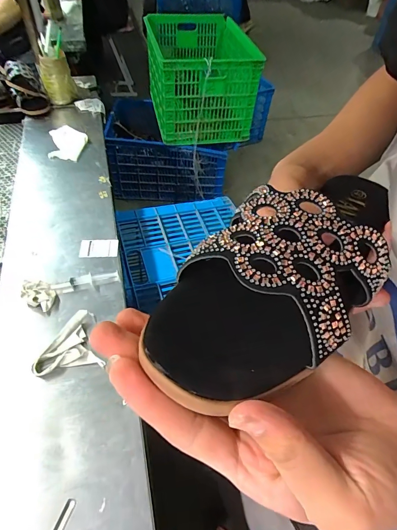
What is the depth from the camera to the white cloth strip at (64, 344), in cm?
57.7
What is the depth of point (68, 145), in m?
0.978
